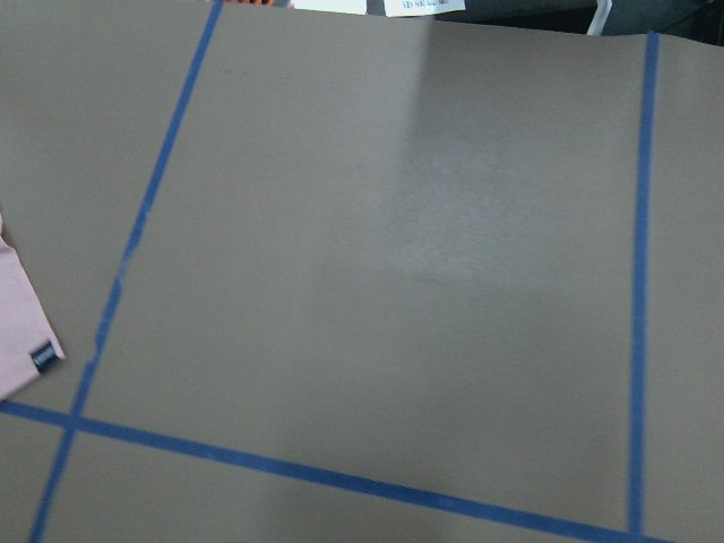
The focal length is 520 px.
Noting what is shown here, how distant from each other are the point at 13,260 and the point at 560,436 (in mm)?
459

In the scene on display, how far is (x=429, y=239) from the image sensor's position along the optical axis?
0.416 metres

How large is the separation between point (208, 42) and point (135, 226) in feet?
0.643

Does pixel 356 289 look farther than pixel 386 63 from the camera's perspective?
No

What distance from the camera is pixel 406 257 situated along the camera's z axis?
413 mm

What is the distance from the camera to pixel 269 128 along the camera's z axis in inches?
18.25

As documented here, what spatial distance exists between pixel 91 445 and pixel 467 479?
0.903 feet

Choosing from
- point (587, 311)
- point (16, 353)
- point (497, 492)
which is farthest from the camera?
point (16, 353)

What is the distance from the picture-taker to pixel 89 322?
1.377ft

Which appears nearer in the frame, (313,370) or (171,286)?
(313,370)

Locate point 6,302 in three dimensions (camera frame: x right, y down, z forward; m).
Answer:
(-0.296, 0.027, 0.432)

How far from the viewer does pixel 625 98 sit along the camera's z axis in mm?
440

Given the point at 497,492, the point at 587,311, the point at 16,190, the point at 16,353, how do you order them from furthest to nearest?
1. the point at 16,190
2. the point at 16,353
3. the point at 587,311
4. the point at 497,492

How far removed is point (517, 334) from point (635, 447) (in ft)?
0.349

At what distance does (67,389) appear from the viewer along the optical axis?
40.3 centimetres

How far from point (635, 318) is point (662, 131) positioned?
162 mm

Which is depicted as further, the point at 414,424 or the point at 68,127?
the point at 68,127

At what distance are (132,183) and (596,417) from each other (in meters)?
0.416

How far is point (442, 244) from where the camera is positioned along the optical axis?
1.357 ft

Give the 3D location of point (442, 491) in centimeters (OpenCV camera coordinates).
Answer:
(5.4, 15.1, 35.6)

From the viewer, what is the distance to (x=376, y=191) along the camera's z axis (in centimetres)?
43.4

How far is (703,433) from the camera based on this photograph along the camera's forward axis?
1.157ft

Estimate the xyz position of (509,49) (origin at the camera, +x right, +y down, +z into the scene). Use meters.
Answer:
(0.131, -0.197, 0.467)
